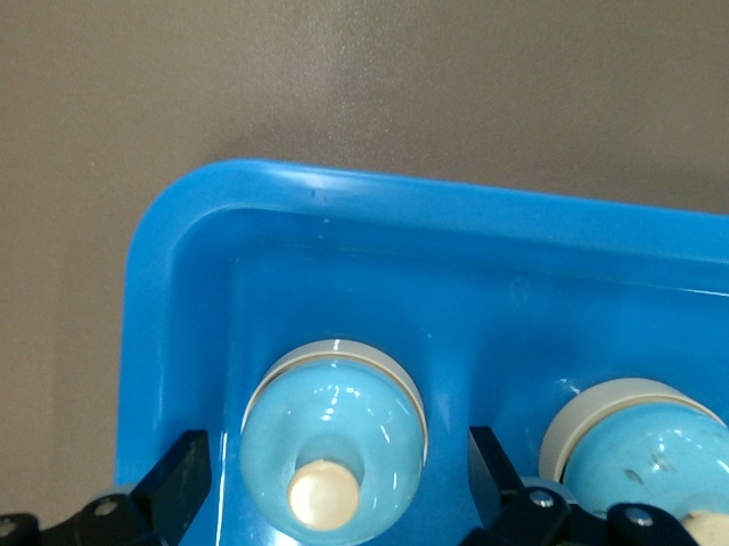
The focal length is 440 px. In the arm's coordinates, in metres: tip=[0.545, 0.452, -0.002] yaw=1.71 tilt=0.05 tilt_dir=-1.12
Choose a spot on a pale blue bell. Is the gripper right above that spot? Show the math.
Pale blue bell: pixel (333, 437)
Going straight down, the gripper lands at: (337, 435)
Error right in the picture ≈ 0.003 m
Error up in the picture ≈ 0.020 m
Picture right, in the arm's axes = (cos(yaw), sin(yaw)) = (cos(1.71), sin(1.71)) = (-0.139, 0.990)
Picture up, in the arm's axes = (-sin(yaw), cos(yaw)) = (-0.990, -0.139)
Move = error right × picture right + error up × picture up = 0.003 × (-0.139, 0.990) + 0.020 × (-0.990, -0.139) = (-0.020, 0.000) m
Goal = tip + move = (0.545, 0.452) + (-0.020, 0.000) = (0.525, 0.452) m
Distance to move = √((-0.020)² + 0.000²) = 0.02000 m
Lined up (within 0.02 m)? 0.02000 ≥ 0.02, so no
